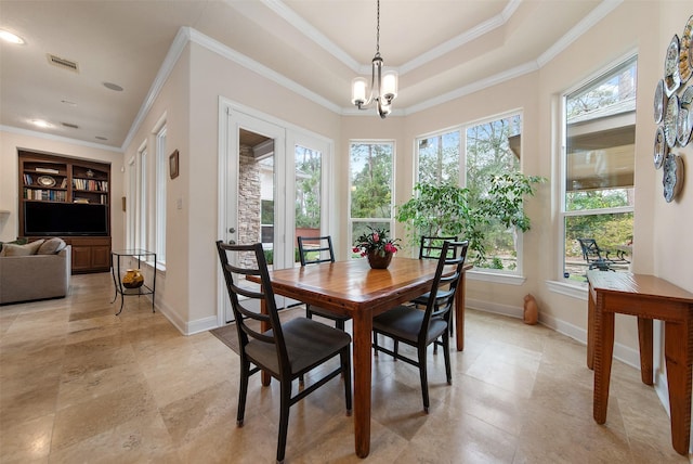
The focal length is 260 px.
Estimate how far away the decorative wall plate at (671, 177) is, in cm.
160.8
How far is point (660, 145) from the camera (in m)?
1.78
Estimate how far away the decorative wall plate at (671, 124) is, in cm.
162.1
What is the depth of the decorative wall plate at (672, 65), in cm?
161.5
